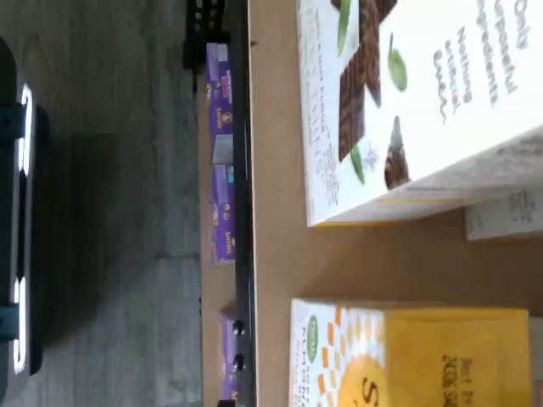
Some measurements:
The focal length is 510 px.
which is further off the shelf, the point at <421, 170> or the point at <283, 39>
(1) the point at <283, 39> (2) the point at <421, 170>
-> (2) the point at <421, 170>
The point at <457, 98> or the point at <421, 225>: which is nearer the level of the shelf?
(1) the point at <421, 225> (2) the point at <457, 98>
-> (1) the point at <421, 225>
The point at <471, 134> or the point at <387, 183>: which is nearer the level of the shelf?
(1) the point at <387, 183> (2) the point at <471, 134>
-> (1) the point at <387, 183>
